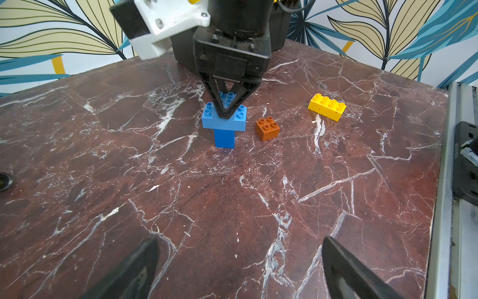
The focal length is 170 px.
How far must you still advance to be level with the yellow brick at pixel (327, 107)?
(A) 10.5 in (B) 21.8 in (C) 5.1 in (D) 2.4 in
A
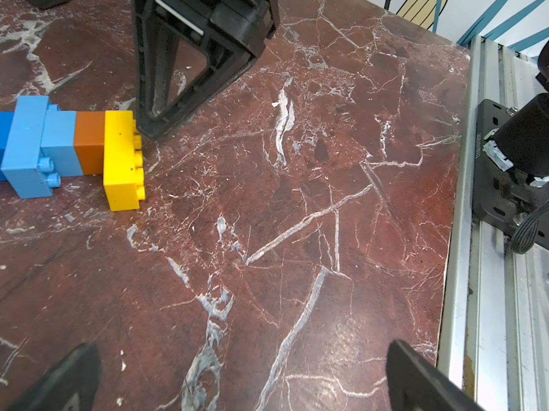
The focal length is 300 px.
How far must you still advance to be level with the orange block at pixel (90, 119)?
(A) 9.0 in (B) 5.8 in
B
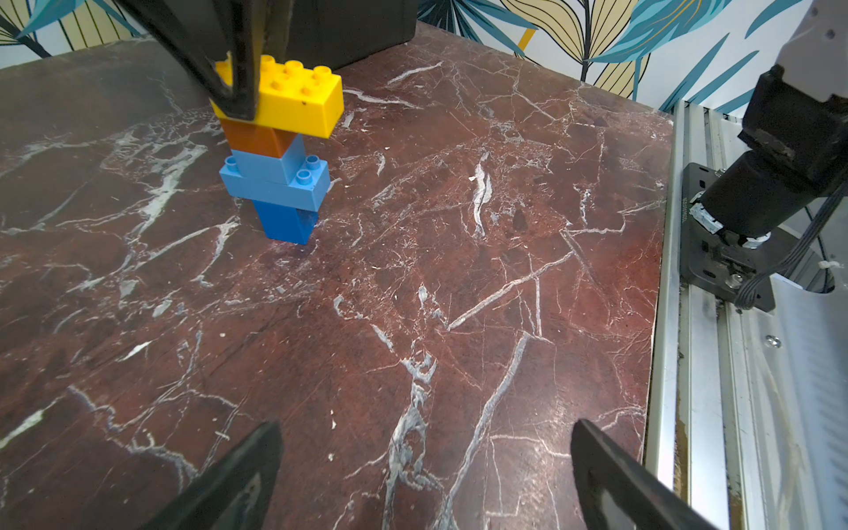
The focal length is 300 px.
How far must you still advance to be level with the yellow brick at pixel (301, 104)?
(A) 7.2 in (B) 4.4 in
B
